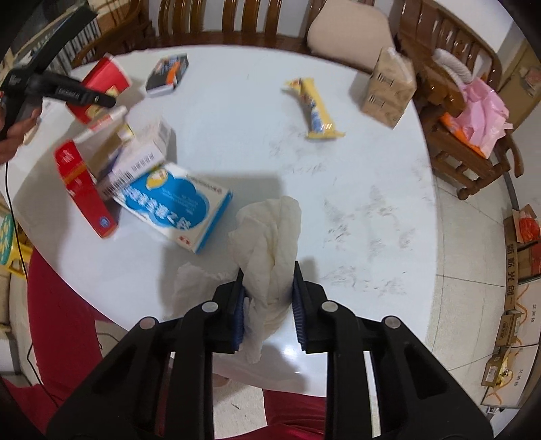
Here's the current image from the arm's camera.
How far into the scene is the surface at (x=310, y=91), counting from the camera? Reply in plain English. Answer: The surface at (x=310, y=91) has a depth from the camera of 20.8 cm.
The surface at (x=233, y=99) is how far from the surface at (x=126, y=219)? Reply in plain English. Answer: The distance from the surface at (x=126, y=219) to the surface at (x=233, y=99) is 19.8 cm.
Is the gap between the camera and the surface at (x=425, y=152) smaller than 50 cm? Answer: yes
whats closer to the camera the surface at (x=126, y=219) or the surface at (x=233, y=99)
Reply in plain English. Answer: Comparing the surface at (x=126, y=219) and the surface at (x=233, y=99), the smaller distance from the camera belongs to the surface at (x=126, y=219).
